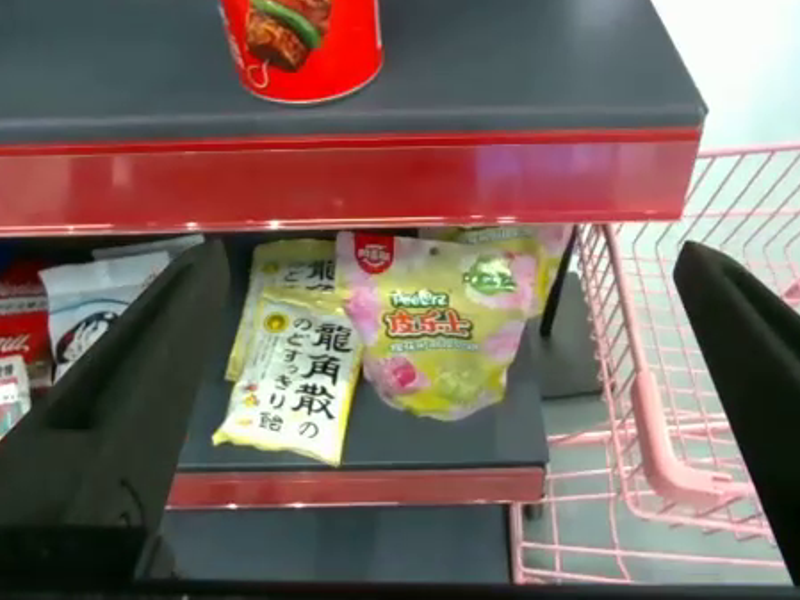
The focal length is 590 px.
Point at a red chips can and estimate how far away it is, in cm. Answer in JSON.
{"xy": [296, 2], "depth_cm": 20.9}
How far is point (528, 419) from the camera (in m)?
0.60
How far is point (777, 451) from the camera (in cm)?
8.9
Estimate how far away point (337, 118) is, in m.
0.24
